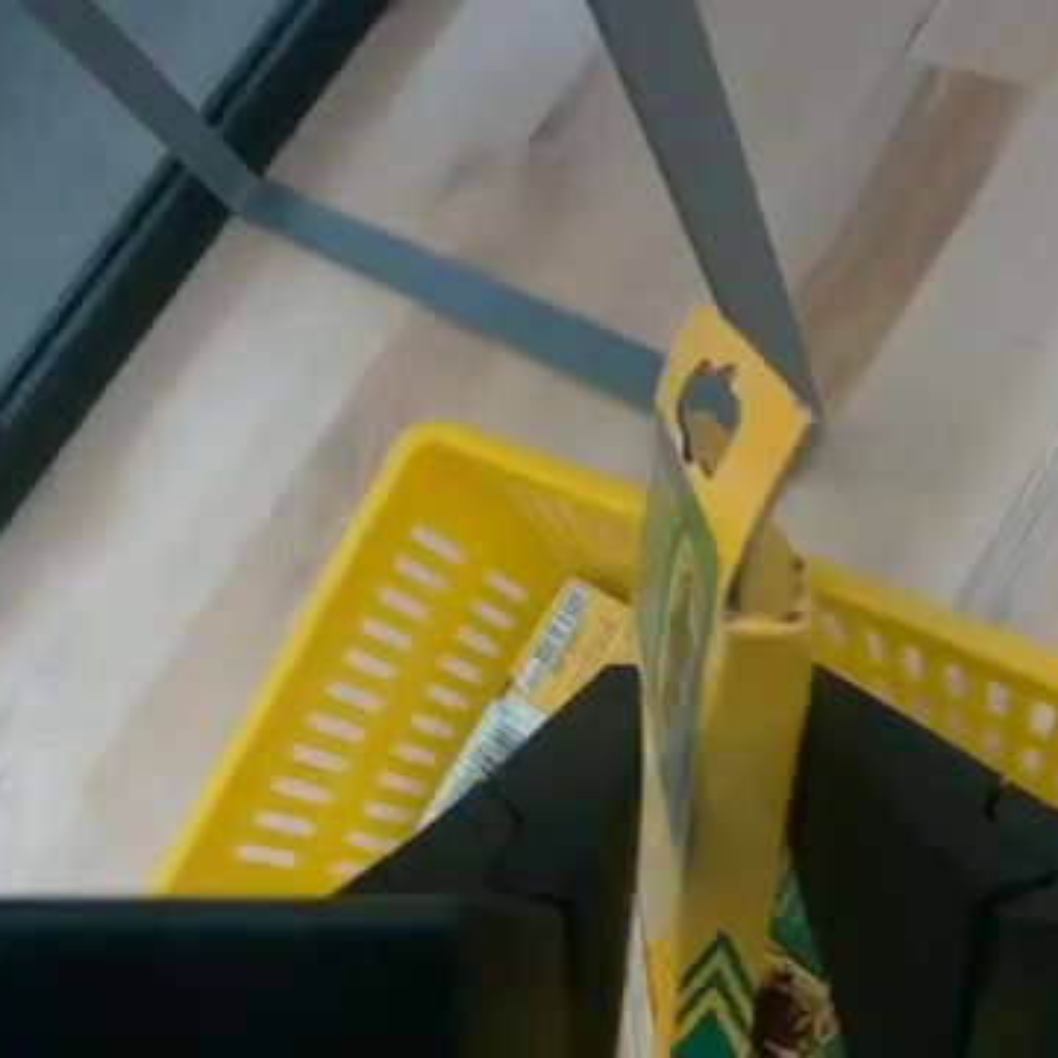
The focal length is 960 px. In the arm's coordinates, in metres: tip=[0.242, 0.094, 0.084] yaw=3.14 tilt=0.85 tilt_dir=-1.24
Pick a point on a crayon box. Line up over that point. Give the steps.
Crayon box: at (712, 630)
Spot straight below the gripper: (717, 704)
Gap right in the picture ≈ 0.009 m
Gap up in the picture ≈ -0.003 m
Picture right, in the arm's axes = (cos(yaw), sin(yaw)) = (cos(3.14), sin(3.14)) = (-1.000, 0.002)
Picture up, in the arm's axes = (-sin(yaw), cos(yaw)) = (-0.002, -1.000)
Move = gap right · picture right + gap up · picture up = 0.009 · (-1.000, 0.002) + (-0.003) · (-0.002, -1.000) = (-0.009, 0.003) m
Target = tip + move = (0.242, 0.094) + (-0.009, 0.003) = (0.233, 0.097) m
Distance to move = √((-0.009)² + 0.003²) = 0.009 m
Already lined up (within 0.02 m)? 0.009 < 0.02, so yes
